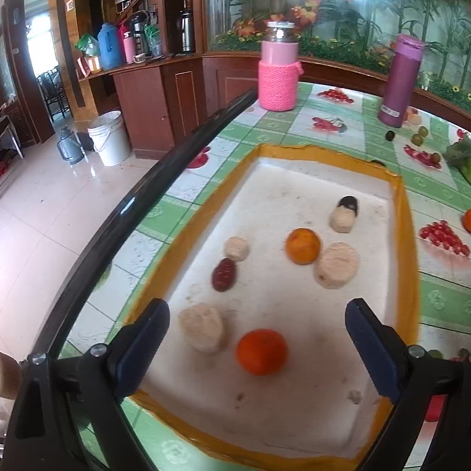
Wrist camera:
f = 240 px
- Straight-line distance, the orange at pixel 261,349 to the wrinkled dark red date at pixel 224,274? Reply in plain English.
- Straight-line distance, the orange at pixel 261,349 to the wrinkled dark red date at pixel 224,274: 0.071 meters.
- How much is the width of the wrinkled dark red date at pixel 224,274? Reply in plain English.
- Side to side, the width of the wrinkled dark red date at pixel 224,274 is about 0.019 meters.
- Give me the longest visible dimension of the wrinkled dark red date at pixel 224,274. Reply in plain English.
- A ruler laid along the wrinkled dark red date at pixel 224,274 would read about 0.029 meters.
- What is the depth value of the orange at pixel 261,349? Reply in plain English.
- From where the picture was taken, the orange at pixel 261,349 is about 0.142 meters away.
